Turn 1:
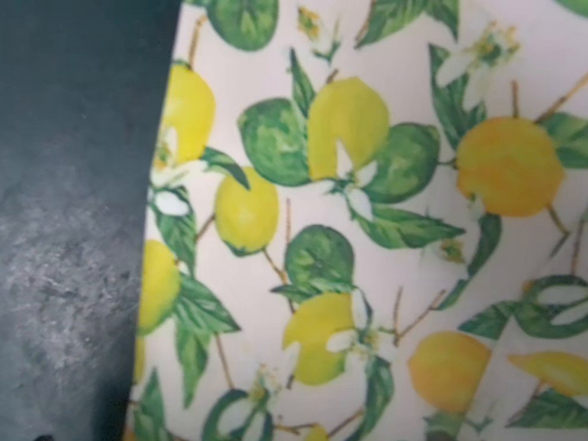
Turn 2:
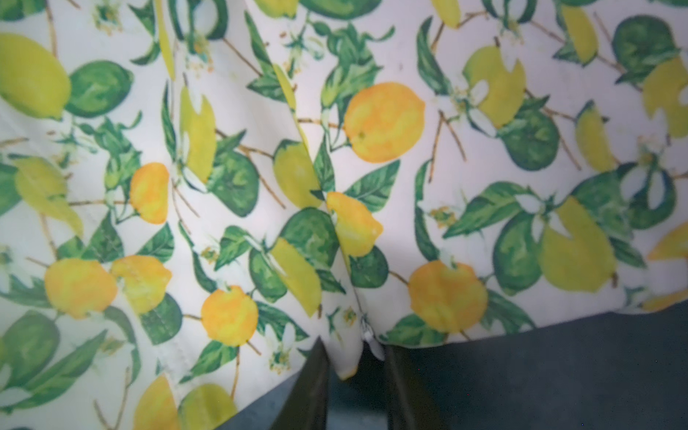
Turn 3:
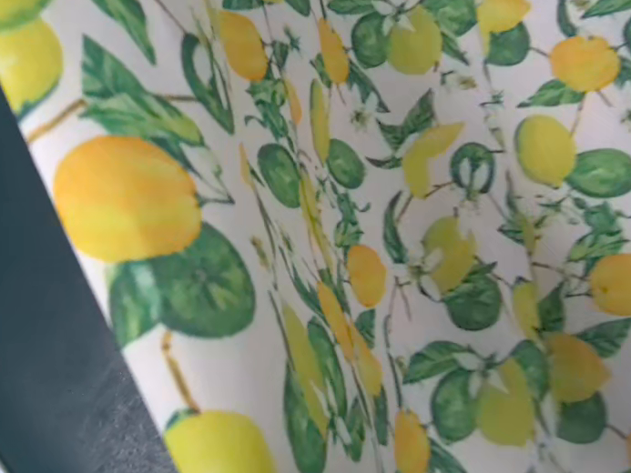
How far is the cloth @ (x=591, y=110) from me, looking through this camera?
23.0 cm

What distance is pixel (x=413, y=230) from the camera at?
22.6 cm

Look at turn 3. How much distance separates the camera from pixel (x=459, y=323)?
22.1 cm

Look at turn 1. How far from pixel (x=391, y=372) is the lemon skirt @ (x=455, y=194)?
5.0 cm

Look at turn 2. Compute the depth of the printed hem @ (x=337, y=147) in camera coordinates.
9.3 cm

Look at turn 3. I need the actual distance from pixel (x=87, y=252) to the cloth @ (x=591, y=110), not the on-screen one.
19.7 cm

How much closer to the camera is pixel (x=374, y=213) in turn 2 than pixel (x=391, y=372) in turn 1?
2.3 cm

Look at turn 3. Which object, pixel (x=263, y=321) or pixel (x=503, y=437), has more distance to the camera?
Pixel (x=503, y=437)

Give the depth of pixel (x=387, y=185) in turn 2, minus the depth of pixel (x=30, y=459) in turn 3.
-16.7 cm

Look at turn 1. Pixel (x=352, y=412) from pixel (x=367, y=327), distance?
2.3 cm

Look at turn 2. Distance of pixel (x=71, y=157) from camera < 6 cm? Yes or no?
No

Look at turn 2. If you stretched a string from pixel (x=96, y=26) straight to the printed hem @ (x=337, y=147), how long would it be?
11.2 cm

